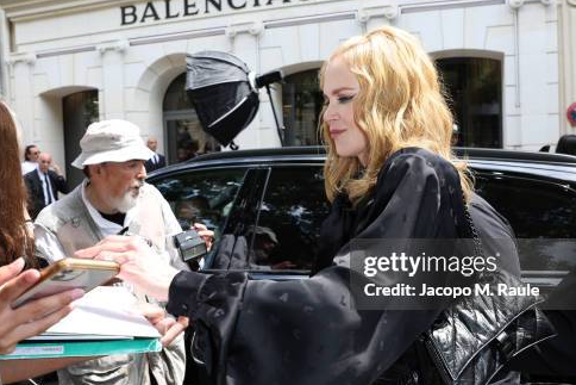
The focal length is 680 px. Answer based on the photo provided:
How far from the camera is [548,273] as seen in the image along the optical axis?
2.33 metres

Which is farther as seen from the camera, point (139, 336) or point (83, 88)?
point (83, 88)

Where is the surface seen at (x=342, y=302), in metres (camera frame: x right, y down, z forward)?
(0.10, 0.20, 1.21)

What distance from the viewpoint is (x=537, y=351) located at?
1.61 metres

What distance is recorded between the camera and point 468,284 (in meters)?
1.41

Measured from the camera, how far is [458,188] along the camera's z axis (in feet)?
4.44

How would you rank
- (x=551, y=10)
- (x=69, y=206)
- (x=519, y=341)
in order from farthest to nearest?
1. (x=551, y=10)
2. (x=69, y=206)
3. (x=519, y=341)

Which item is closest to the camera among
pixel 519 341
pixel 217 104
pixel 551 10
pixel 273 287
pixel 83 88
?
pixel 273 287

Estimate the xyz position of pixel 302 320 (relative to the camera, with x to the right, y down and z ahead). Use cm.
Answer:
(3, 23, 121)

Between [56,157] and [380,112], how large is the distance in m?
13.4

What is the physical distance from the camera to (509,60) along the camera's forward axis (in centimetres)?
999

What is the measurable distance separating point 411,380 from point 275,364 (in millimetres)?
357

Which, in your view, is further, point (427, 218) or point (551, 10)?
point (551, 10)

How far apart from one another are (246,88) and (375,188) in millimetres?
3148

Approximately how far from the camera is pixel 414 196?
1.27 metres

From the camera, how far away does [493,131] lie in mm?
10721

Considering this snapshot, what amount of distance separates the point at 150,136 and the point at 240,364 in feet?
35.8

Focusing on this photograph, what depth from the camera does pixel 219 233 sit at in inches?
122

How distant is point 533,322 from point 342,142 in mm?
608

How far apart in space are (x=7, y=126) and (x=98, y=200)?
77 cm

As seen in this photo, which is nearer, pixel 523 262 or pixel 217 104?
pixel 523 262

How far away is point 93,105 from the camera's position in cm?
1368

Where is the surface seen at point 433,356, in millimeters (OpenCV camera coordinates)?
(293, 331, 1365)
